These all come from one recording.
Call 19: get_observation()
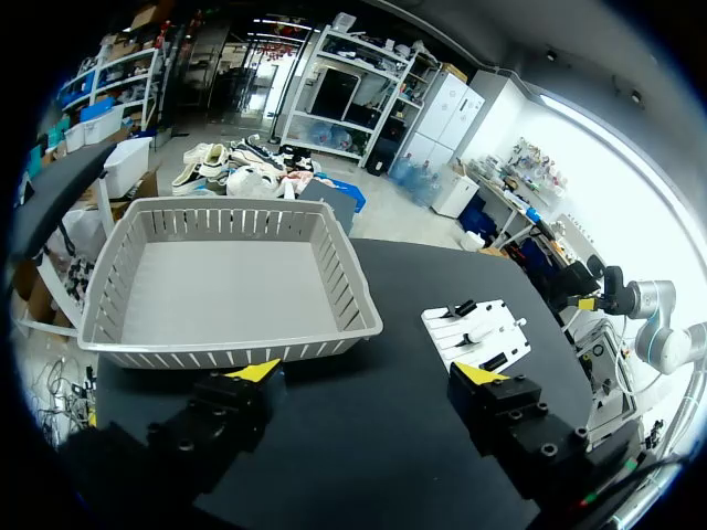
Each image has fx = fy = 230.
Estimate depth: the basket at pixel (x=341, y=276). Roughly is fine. The camera is 32 cm from the basket at pixel (x=341, y=276).
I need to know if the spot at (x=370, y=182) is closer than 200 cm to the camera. no
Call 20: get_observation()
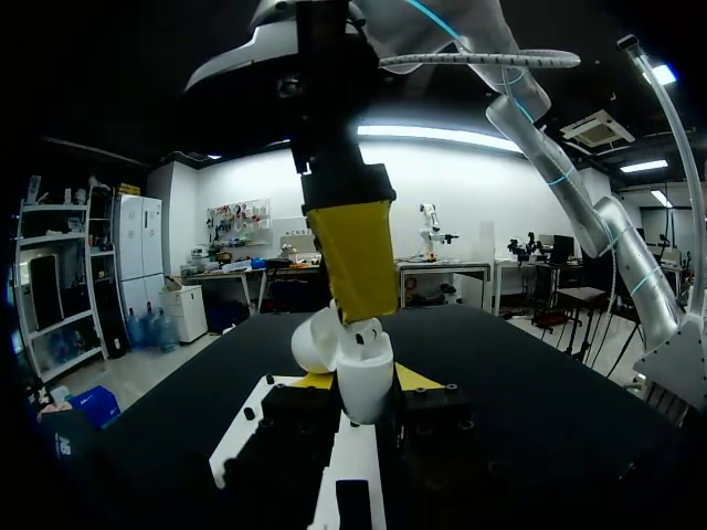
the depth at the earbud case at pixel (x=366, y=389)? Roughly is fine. Maybe 10 cm.
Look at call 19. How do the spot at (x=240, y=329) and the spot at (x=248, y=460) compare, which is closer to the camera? I'd say the spot at (x=248, y=460).
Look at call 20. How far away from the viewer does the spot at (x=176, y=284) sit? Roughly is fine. 195 cm.
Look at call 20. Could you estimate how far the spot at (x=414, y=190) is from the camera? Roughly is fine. That's 300 cm.
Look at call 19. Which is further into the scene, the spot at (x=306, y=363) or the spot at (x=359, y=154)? The spot at (x=359, y=154) sits farther back.
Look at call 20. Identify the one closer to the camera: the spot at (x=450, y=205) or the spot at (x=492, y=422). Looks like the spot at (x=492, y=422).
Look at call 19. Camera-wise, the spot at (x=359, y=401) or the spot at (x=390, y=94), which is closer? The spot at (x=359, y=401) is closer to the camera.
